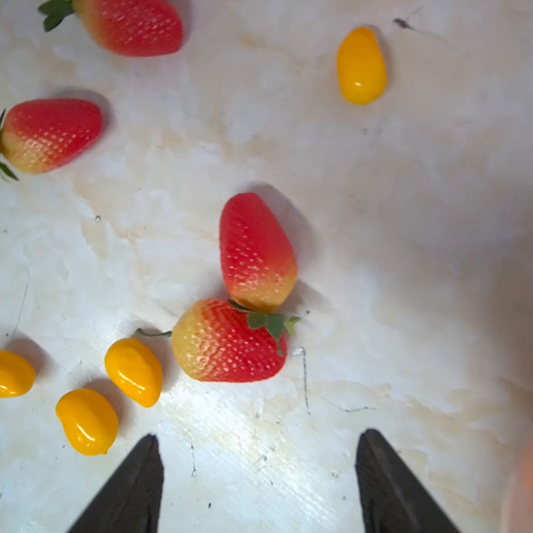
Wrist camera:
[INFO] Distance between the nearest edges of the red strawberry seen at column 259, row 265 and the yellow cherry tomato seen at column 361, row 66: 6.7 cm
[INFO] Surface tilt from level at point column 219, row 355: 15 degrees
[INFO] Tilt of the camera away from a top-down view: 8 degrees
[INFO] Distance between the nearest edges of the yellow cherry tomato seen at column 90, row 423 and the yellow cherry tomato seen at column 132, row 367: 1.9 cm
